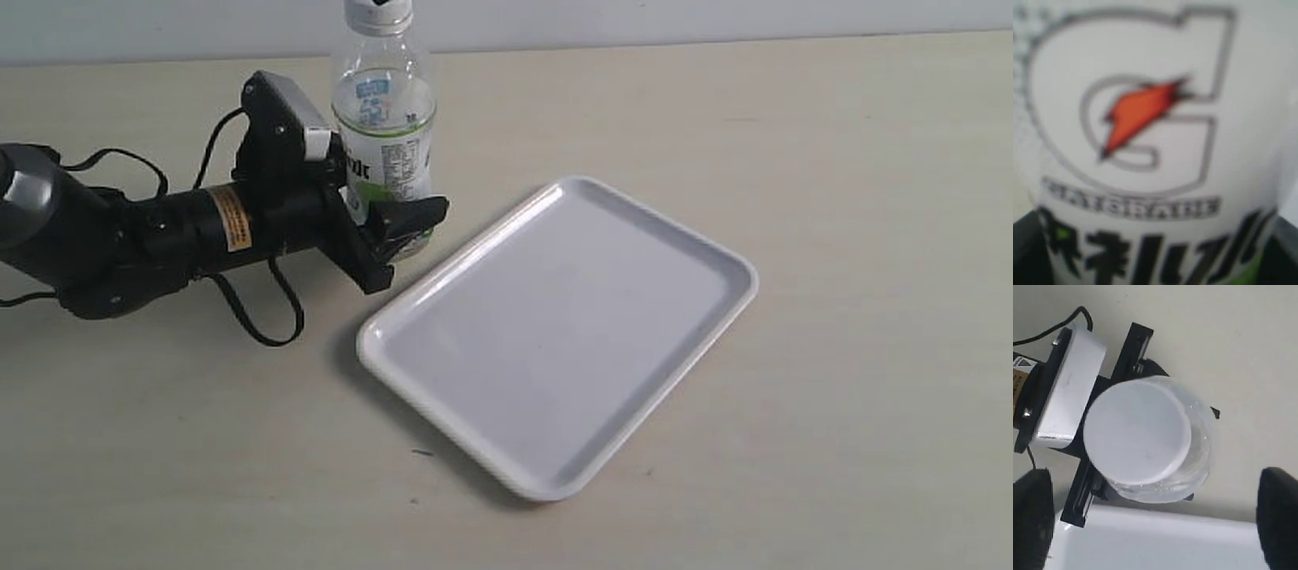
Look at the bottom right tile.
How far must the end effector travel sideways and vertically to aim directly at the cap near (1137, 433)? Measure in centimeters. 0.7 left, 0.9 up
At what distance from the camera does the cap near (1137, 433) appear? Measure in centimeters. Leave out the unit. 14.0
